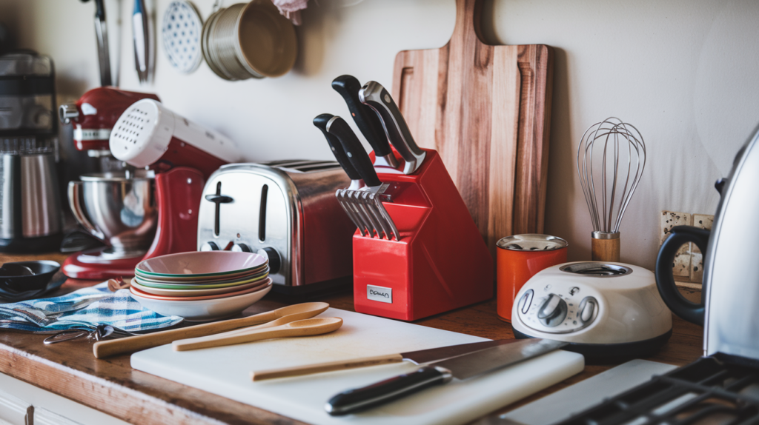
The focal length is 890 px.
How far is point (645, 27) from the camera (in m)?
1.213
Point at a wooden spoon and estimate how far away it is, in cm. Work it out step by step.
Location: (204, 329)
Edges: (93, 350), (327, 304)
Size in the image = √((327 - 93)² + (350 - 304)²) = 238 px
True size ≈ 29.3 cm
Depth = focal length · true size / size in the image = 890 · 29.3 / 238 = 109.6 cm
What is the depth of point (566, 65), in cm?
128.5
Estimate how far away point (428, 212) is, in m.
1.180
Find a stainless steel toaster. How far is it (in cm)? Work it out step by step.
Location: (282, 221)
Edges: (207, 184), (350, 254)
Size in the image = √((350 - 207)² + (254 - 184)²) = 159 px
True size ≈ 23.8 cm
Depth = focal length · true size / size in the image = 890 · 23.8 / 159 = 133.2 cm
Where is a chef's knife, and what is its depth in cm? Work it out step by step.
Location: (380, 360)
Edges: (250, 376), (516, 339)
Size in the image = √((516 - 250)² + (376 - 339)²) = 269 px
True size ≈ 29.8 cm
Depth = focal length · true size / size in the image = 890 · 29.8 / 269 = 98.6 cm
